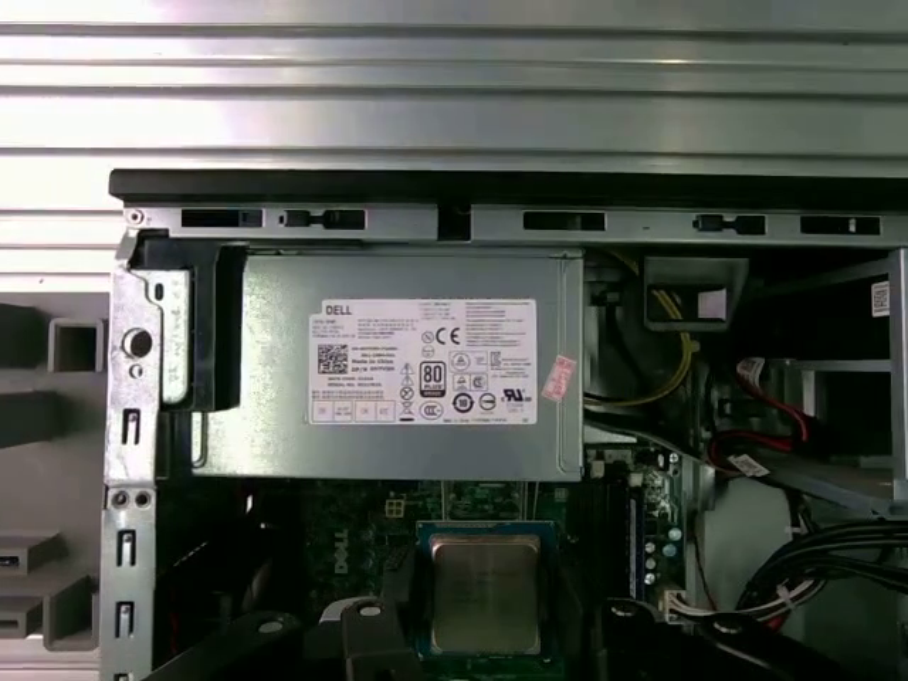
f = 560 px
Prompt: If each object's y is its pixel distance from the top edge of the image, which is nearer zero, the cpu or the power supply?
Response: the power supply

Prompt: Starting a slow downward pan at the top of the picture, which would a viewer see before the other: the cpu or the power supply?
Response: the power supply

